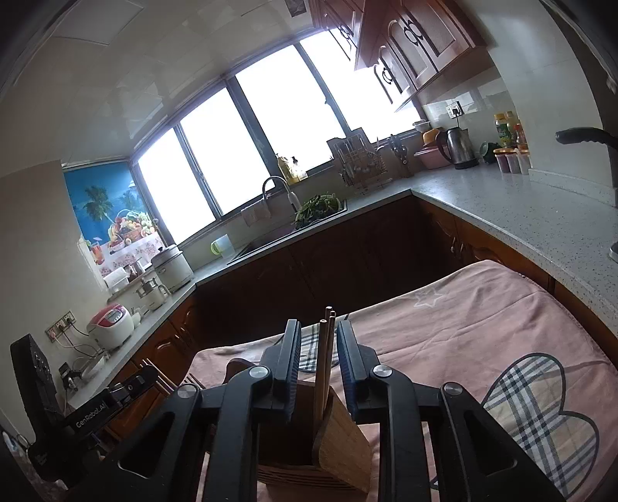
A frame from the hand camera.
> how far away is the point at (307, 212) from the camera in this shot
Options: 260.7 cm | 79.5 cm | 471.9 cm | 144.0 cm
144.0 cm
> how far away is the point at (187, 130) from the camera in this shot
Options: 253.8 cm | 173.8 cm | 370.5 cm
173.8 cm
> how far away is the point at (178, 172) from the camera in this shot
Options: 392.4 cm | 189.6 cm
189.6 cm
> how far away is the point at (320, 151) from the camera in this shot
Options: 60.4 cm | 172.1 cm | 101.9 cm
172.1 cm
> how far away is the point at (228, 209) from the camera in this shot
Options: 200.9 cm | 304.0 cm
200.9 cm
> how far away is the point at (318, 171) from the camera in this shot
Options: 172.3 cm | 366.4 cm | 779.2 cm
172.3 cm
